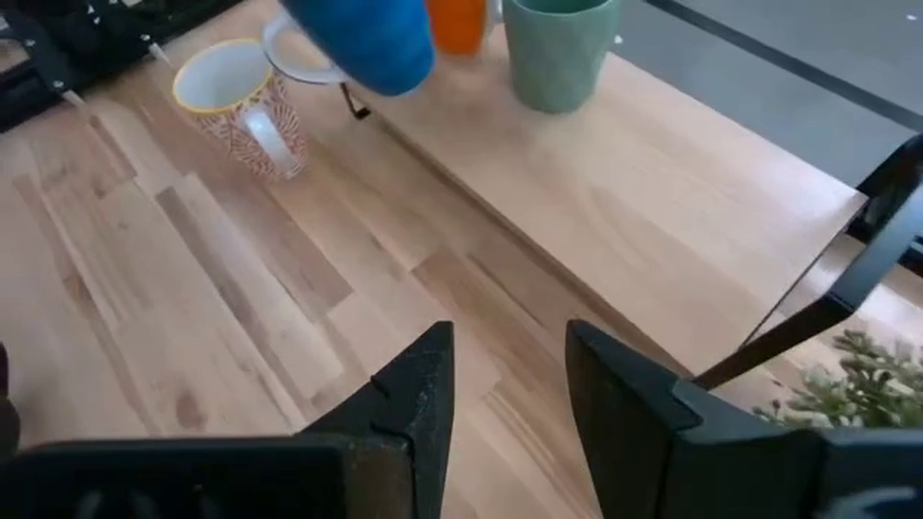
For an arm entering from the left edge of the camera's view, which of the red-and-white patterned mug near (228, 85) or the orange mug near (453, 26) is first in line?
the red-and-white patterned mug

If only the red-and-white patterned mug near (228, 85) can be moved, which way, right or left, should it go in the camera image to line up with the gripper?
right

